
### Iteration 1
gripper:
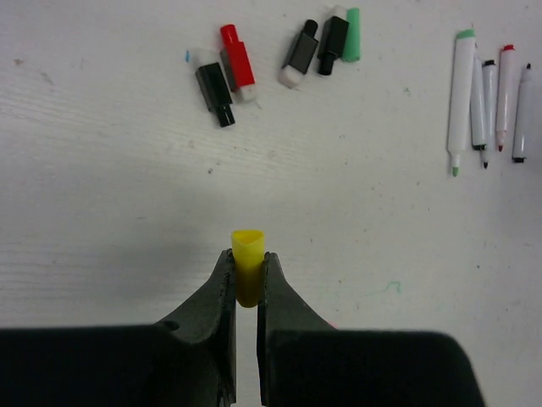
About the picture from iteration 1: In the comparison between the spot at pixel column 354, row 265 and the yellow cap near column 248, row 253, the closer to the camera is the yellow cap near column 248, row 253.

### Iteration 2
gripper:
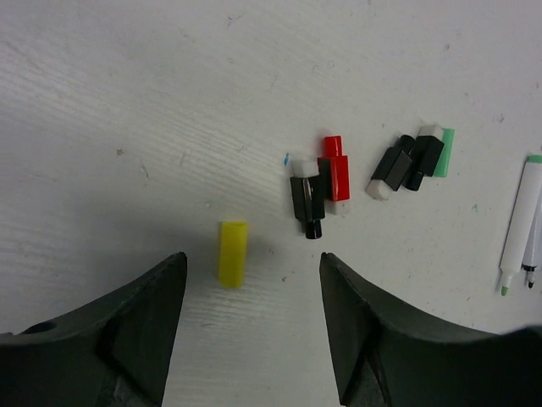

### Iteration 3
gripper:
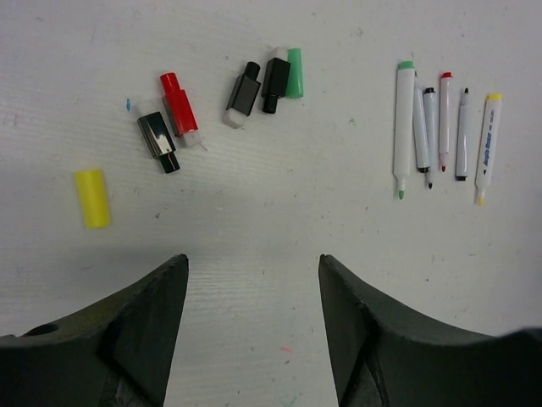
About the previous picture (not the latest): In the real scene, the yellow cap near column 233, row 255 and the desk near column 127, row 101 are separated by 81 millimeters, point to point.

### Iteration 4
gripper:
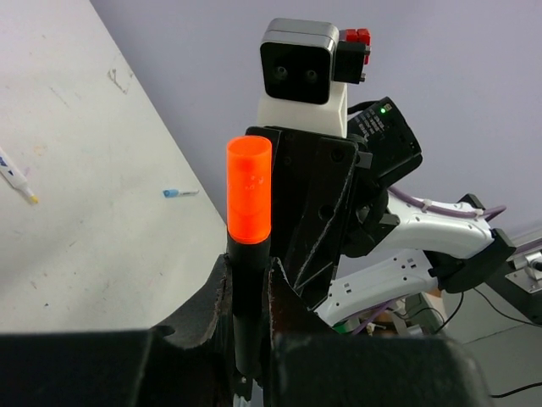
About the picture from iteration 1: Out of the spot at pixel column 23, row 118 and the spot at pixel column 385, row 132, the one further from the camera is the spot at pixel column 385, row 132.
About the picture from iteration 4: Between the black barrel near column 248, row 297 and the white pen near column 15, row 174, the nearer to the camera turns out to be the black barrel.
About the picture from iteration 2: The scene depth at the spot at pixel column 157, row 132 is 141 millimeters.
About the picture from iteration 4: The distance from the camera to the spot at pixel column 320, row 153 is 188 millimeters.
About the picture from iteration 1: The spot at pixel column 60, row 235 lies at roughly 162 millimeters from the camera.
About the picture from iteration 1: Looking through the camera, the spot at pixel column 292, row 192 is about 212 millimeters away.
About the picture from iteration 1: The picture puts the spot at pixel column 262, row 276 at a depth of 127 millimeters.
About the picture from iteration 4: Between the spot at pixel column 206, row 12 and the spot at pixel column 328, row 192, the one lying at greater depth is the spot at pixel column 206, row 12.
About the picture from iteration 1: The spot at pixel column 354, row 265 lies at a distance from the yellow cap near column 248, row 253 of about 132 millimeters.
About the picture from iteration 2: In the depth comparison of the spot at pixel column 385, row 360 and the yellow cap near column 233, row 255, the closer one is the spot at pixel column 385, row 360.
